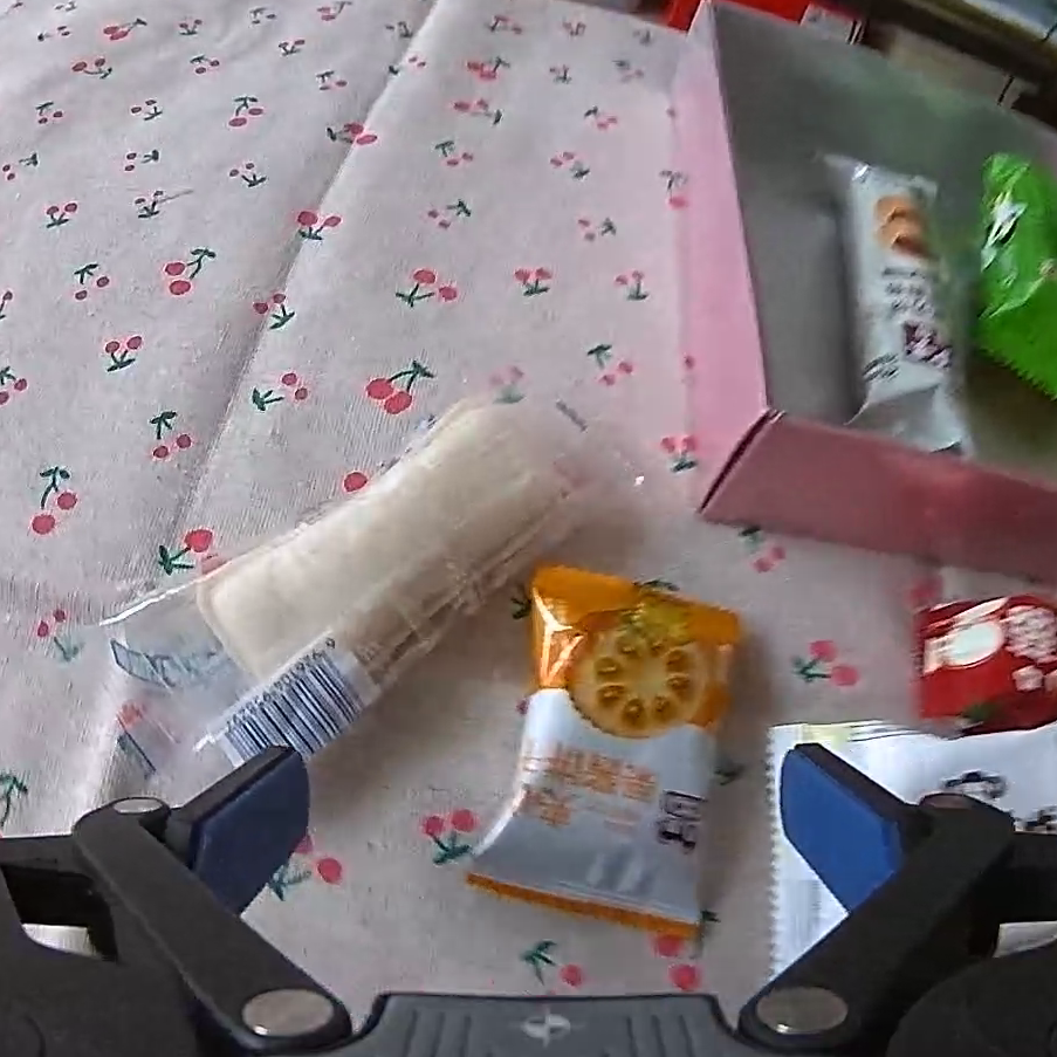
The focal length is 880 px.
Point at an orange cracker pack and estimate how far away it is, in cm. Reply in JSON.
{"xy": [598, 829], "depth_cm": 17.0}
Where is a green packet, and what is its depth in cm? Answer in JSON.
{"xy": [1048, 321], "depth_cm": 24.5}
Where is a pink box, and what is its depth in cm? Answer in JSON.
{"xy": [768, 100], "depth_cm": 30.2}
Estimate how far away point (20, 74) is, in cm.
25.8
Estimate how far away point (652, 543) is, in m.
0.216
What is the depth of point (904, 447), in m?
0.185
